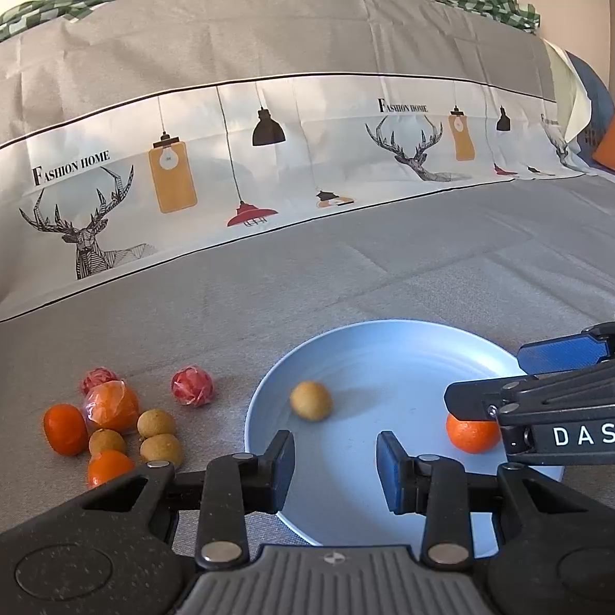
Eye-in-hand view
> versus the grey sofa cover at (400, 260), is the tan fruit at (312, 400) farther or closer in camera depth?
closer
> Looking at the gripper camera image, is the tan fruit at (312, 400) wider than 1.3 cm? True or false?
true
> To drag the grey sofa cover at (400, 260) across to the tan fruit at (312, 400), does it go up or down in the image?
down
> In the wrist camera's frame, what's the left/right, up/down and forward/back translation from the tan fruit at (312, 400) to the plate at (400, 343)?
right 6.6 cm, then up 3.7 cm, then forward 5.1 cm
